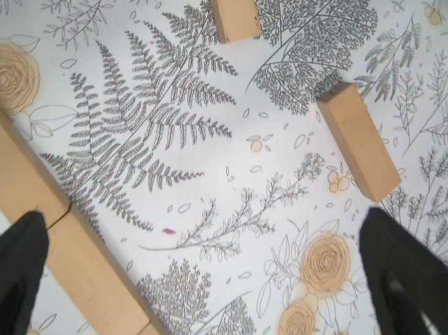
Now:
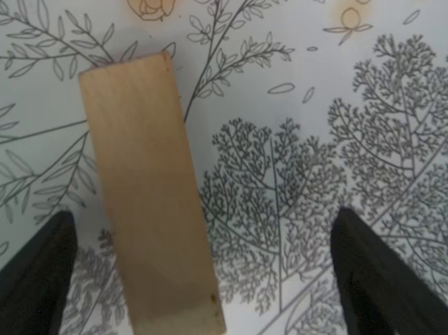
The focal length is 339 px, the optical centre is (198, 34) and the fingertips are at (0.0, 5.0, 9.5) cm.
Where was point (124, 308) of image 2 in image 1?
[212, 36]
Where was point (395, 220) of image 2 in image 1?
[332, 8]
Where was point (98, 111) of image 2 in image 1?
out of view
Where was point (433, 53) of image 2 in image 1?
out of view
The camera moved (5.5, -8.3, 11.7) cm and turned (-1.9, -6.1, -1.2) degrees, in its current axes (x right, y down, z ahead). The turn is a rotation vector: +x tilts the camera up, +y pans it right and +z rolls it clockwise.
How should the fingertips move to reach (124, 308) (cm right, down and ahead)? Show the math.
In image 1: (212, 36)
Lens distortion: small
Corrected for the turn = (212, 36) rotated by (1.9, 6.1, 1.2) degrees = (249, 25)
Parallax in y = 25 - 308 = -283 px
Pixels from centre = 25 - 34 = -9 px
Depth = (focal length * move down - pixels from centre * move ahead) / parallax = (339 * (-8.3) - (-9) * 11.7) / (-283) = (-2813.7 - (-105.3)) / (-283) = -2708.4 / (-283) = 9.6 cm
Right of the camera ~ -2.1 cm
Down from the camera ~ 7.3 cm
From the fingertips = (right, down, depth) - fingertips = (-2.1, 7.3, 9.6) - (0.0, 5.0, 9.5) = (-2.1, 2.3, 0.1) cm
Is that point where the fingertips would close? no
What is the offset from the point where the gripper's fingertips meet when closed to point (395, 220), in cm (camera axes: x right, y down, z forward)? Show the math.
In image 1: (332, 8)
Lens distortion: small
Corrected for the turn = (332, 8) rotated by (1.9, 6.1, 1.2) degrees = (377, -2)
Parallax in y = -2 - 220 = -222 px
Pixels from centre = -2 - 34 = -36 px
Depth = (focal length * move down - pixels from centre * move ahead) / parallax = (339 * (-8.3) - (-36) * 11.7) / (-222) = (-2813.7 - (-421.2)) / (-222) = -2392.5 / (-222) = 10.8 cm
Right of the camera ~ 6.3 cm
Down from the camera ~ 5.6 cm
From the fingertips = (right, down, depth) - fingertips = (6.3, 5.6, 10.8) - (0.0, 5.0, 9.5) = (6.3, 0.6, 1.3) cm
Is that point where the fingertips would close? no
